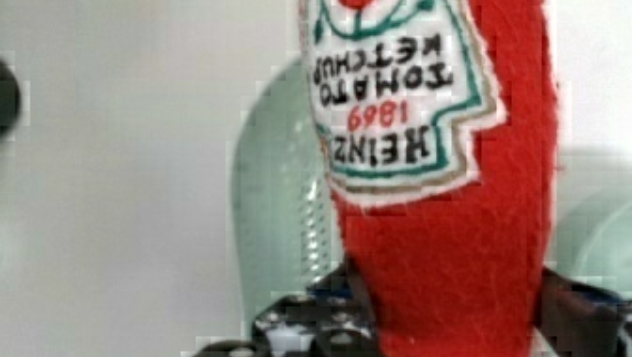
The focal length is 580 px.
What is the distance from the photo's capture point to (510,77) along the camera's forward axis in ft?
0.427

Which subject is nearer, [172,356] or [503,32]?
[503,32]

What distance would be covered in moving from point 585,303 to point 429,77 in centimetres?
6.4

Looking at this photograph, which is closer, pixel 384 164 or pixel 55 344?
pixel 384 164

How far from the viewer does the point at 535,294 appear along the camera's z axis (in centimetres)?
14.5

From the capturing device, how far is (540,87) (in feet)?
0.432

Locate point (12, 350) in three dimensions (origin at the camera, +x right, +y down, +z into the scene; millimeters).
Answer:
(-187, 106, 364)

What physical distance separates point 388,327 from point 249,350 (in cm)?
5.3

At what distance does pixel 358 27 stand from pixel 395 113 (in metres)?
0.022

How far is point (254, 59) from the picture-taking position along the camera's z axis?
14.53 inches

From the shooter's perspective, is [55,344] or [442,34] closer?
[442,34]

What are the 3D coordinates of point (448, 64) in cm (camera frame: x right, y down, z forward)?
(3.0, -2.5, 12.9)

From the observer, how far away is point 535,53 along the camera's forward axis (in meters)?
0.129

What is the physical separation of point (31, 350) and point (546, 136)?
345 mm

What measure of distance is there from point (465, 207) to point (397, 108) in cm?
2.9

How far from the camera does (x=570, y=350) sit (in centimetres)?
14.2

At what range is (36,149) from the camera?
0.367 m

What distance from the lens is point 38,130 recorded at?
36.7cm

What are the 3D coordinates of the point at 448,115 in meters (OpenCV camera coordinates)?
(0.030, -0.014, 0.132)

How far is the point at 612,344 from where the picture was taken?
121 millimetres
